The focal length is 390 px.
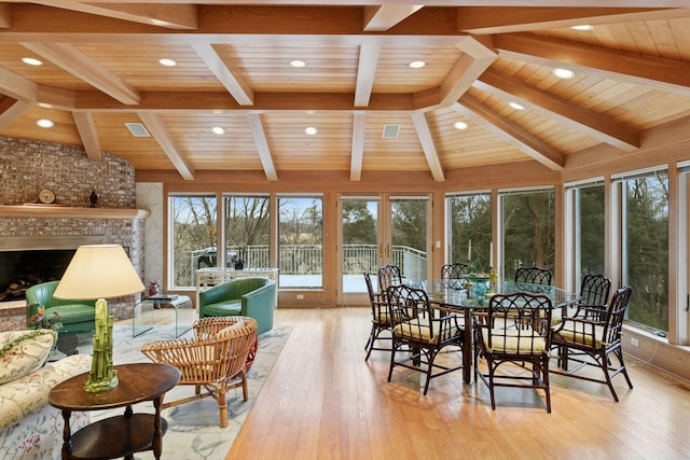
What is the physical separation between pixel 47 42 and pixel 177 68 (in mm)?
1330

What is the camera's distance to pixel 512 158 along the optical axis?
6363mm

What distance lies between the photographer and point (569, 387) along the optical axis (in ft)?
12.2

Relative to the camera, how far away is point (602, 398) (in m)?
3.47

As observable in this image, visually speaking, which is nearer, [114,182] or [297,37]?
[297,37]

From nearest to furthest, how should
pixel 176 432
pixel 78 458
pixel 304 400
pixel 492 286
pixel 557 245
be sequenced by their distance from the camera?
pixel 78 458
pixel 176 432
pixel 304 400
pixel 492 286
pixel 557 245

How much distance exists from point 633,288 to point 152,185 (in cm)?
777

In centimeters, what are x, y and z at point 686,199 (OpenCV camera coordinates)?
(348, -31, 401)

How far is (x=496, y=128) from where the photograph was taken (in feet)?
17.7

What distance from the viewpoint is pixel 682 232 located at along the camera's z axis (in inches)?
158

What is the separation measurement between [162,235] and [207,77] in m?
3.88

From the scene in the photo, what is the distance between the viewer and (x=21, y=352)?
230cm

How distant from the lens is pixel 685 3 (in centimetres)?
219

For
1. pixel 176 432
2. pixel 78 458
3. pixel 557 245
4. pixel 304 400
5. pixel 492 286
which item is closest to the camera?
pixel 78 458

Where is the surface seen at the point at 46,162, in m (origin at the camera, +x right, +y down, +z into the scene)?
(-4.64, -1.06, 6.12)

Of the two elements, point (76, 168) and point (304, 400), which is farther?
point (76, 168)

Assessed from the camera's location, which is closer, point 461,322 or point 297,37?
point 297,37

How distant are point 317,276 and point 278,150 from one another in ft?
8.24

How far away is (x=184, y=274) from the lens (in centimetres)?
761

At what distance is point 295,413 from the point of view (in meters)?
3.23

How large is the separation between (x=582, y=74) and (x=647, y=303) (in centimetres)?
275

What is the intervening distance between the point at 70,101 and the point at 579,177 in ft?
22.4

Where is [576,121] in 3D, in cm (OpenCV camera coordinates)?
(255, -120, 434)
